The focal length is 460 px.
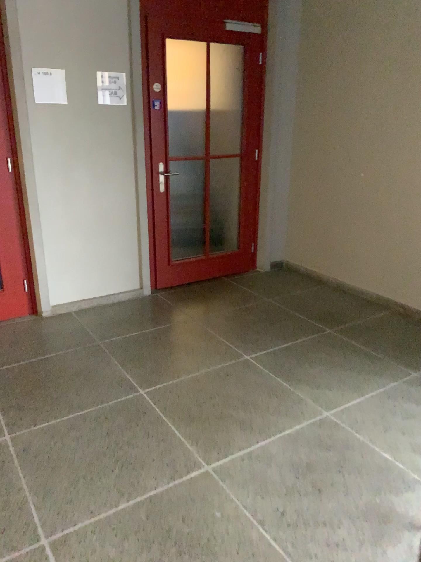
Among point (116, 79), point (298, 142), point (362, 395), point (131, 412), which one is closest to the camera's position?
point (131, 412)

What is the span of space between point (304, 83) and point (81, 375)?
10.1 ft

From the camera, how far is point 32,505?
1780mm

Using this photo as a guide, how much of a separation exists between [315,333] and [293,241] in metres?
1.47

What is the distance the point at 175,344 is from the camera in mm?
3068

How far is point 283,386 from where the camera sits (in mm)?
2598

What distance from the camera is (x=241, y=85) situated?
4.01 m

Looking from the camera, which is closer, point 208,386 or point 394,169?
point 208,386

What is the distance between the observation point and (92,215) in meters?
3.48

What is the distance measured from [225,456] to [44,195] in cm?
220

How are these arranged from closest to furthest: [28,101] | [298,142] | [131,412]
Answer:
[131,412] < [28,101] < [298,142]

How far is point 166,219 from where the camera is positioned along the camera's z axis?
395cm

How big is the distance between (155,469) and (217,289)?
2.20m

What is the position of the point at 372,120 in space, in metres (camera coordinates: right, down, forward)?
(1.24, -1.17, 3.50)

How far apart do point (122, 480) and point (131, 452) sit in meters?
0.17

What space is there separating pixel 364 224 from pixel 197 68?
213 cm

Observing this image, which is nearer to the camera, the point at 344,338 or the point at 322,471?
the point at 322,471

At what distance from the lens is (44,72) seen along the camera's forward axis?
9.92ft

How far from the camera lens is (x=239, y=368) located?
278cm

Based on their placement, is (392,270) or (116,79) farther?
(392,270)

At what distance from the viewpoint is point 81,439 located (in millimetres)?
2158

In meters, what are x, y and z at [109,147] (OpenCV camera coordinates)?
(-0.74, -0.94, 3.41)

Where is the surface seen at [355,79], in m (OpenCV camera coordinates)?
(1.13, -1.52, 3.58)
